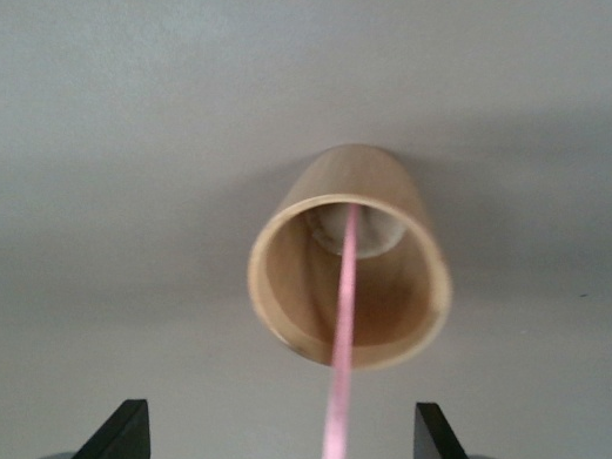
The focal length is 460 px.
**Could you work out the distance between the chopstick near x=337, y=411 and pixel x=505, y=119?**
Roughly 20 centimetres in a straight line.

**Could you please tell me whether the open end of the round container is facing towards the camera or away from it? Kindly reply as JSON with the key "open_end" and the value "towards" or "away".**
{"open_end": "towards"}

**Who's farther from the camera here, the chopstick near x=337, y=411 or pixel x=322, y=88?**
I think pixel x=322, y=88.

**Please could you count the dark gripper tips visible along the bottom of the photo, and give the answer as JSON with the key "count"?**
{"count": 2}

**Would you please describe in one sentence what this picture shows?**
A light brown, wood-like cup sits on a plain grey surface, with a thin pink stick extending from its opening towards the camera and dark gripper tips at the bottom edge.

